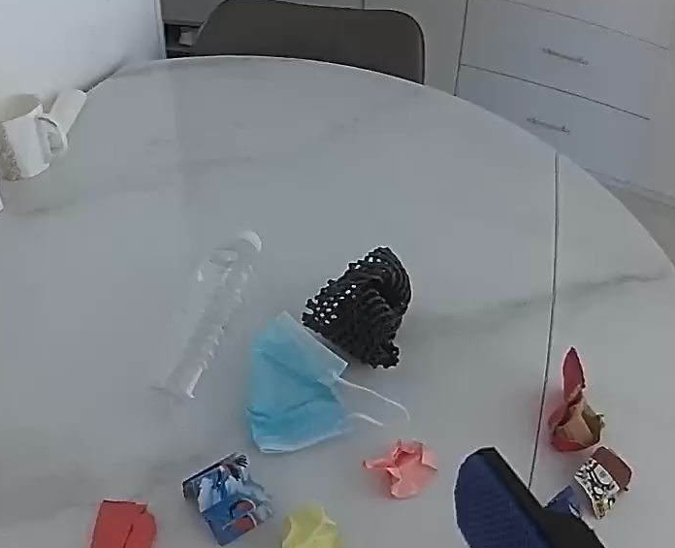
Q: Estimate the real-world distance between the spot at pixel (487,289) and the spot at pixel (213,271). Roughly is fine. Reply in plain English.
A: Best guess: 0.30 m.
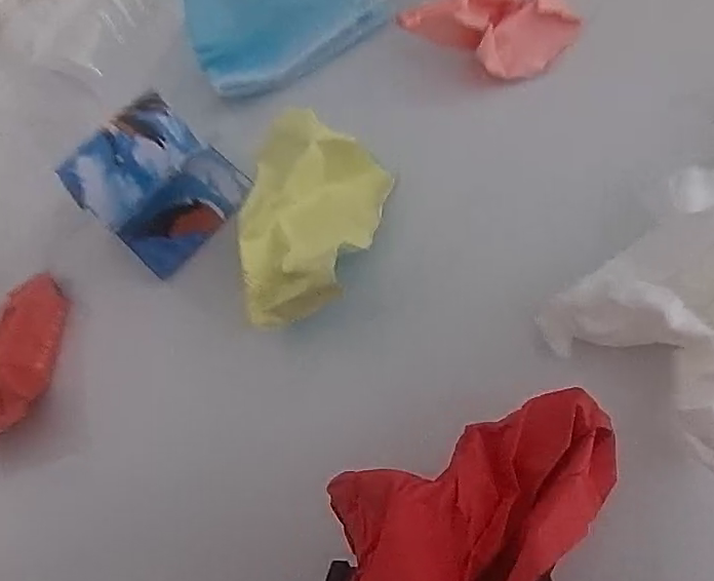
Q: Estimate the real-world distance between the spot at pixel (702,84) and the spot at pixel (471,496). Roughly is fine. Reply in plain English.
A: Best guess: 0.18 m.
